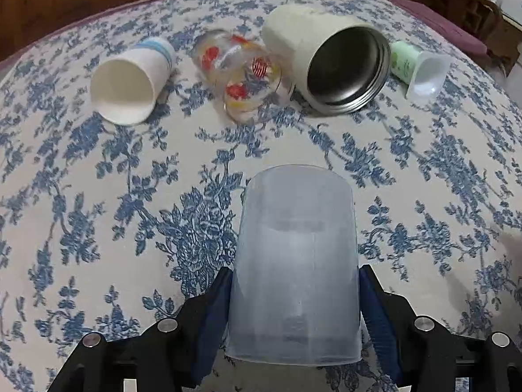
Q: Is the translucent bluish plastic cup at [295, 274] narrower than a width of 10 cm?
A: Yes
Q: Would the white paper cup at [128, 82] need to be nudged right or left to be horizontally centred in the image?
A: right
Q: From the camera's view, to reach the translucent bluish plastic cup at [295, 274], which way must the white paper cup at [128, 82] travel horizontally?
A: right
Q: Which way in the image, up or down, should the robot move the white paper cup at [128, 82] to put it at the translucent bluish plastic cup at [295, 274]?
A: down
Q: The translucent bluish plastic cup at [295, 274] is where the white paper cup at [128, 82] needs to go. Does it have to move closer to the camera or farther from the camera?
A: closer
